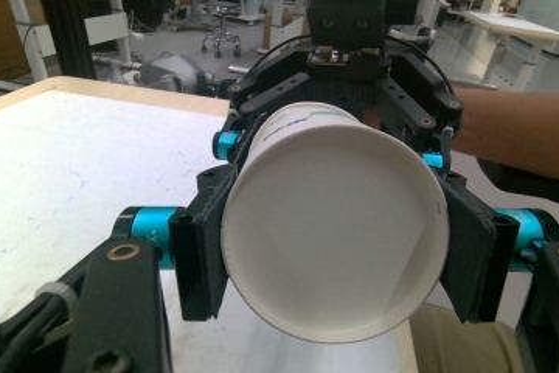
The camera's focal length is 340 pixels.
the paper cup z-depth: 8 centimeters
